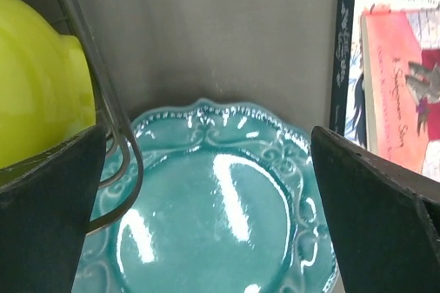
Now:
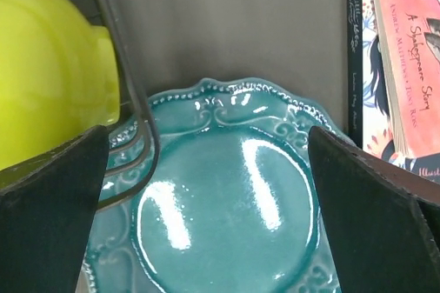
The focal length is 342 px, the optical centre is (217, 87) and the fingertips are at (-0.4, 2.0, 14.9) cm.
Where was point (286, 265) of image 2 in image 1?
[259, 284]
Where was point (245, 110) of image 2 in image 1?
[237, 133]
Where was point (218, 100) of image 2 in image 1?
[212, 121]
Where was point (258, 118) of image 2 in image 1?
[248, 142]
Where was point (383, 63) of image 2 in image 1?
[366, 101]
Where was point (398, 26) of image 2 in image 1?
[383, 67]
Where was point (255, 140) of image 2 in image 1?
[242, 162]
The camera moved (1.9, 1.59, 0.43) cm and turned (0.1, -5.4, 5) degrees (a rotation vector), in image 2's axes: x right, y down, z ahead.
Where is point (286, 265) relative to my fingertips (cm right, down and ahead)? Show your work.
Match in image 1: (259, 284)
Lens distortion: small
With the camera's turn undone = (259, 284) rotated by (-0.1, 5.4, -5) degrees = (310, 283)
Shift in x = 310 - 286 = 24 px
Pixels from centre = 310 - 217 = 93 px
Depth = (focal length · move right - pixels from centre · move ahead) / shift = (342 · 1.9 - 93 · 0.43) / 24 = (649.8 - 39.99) / 24 = 609.81 / 24 = 25.4 cm
Right of the camera ≈ 5.2 cm
Down from the camera ≈ 13.4 cm
From the fingertips = (right, down, depth) - fingertips = (5.2, 13.4, 25.4) - (-0.4, 2.0, 14.9) = (5.6, 11.4, 10.5) cm
Between the fingers? no
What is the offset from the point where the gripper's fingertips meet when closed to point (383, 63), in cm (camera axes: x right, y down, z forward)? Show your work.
Match in image 1: (366, 101)
Lens distortion: small
With the camera's turn undone = (366, 101) rotated by (-0.1, 5.4, -5) degrees = (407, 87)
Shift in x = 407 - 383 = 24 px
Pixels from centre = 407 - 217 = 190 px
Depth = (focal length · move right - pixels from centre · move ahead) / shift = (342 · 1.9 - 190 · 0.43) / 24 = (649.8 - 81.7) / 24 = 568.1 / 24 = 23.7 cm
Right of the camera ≈ 11.7 cm
Down from the camera ≈ -1.6 cm
From the fingertips = (right, down, depth) - fingertips = (11.7, -1.6, 23.7) - (-0.4, 2.0, 14.9) = (12.1, -3.6, 8.8) cm
Between the fingers? no
